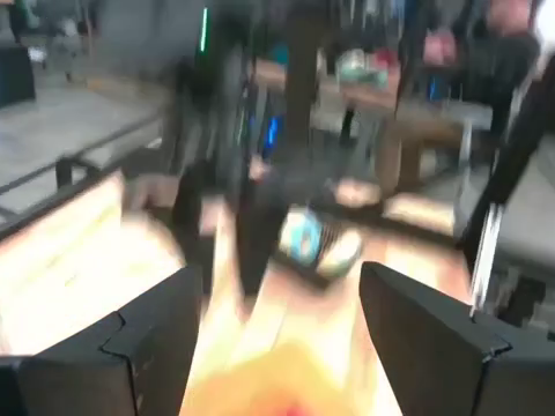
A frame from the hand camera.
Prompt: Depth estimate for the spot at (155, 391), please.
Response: about 6.6 centimeters

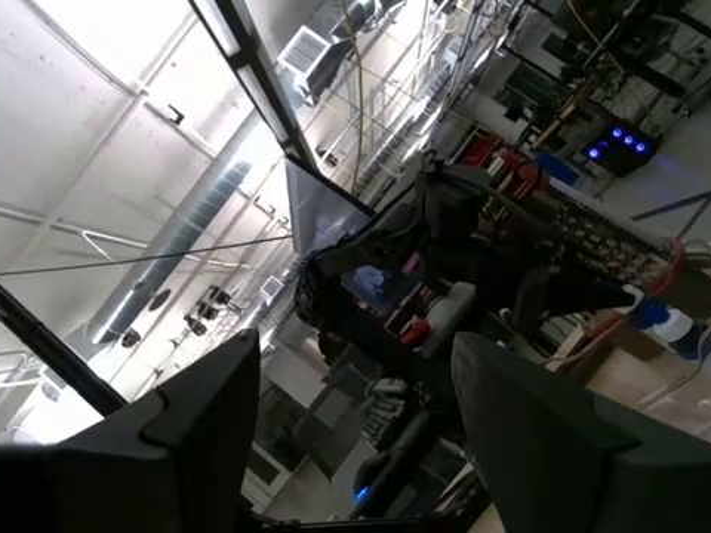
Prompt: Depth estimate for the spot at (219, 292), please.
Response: about 510.5 centimeters

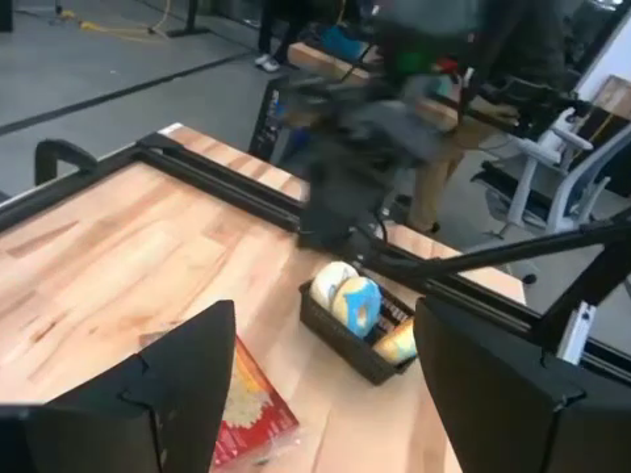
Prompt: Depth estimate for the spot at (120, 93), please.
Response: about 304.6 centimeters

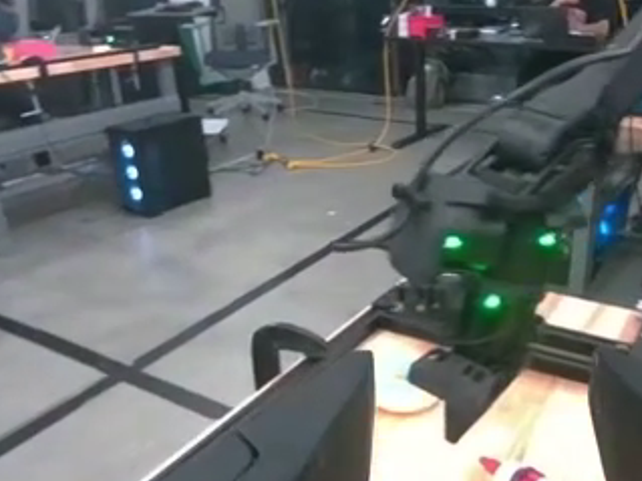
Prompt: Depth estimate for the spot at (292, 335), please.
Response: about 75.7 centimeters

